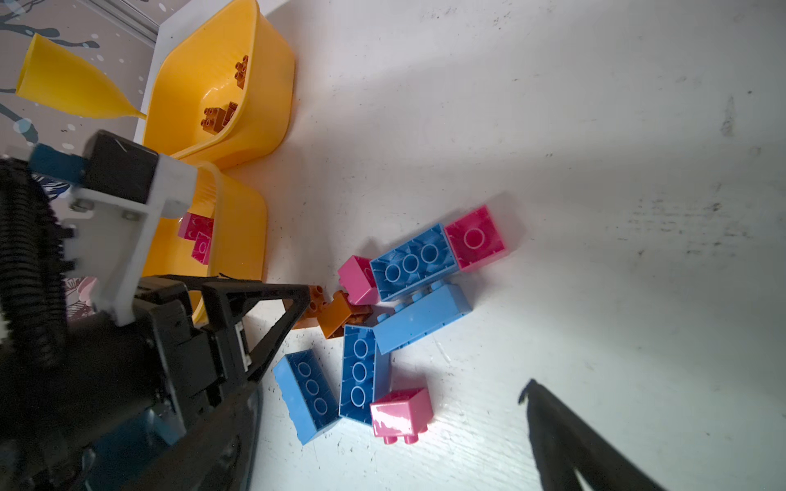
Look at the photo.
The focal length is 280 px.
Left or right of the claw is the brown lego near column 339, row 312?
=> left
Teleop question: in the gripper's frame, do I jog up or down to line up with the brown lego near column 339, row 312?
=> down
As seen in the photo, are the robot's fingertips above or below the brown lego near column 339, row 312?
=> below
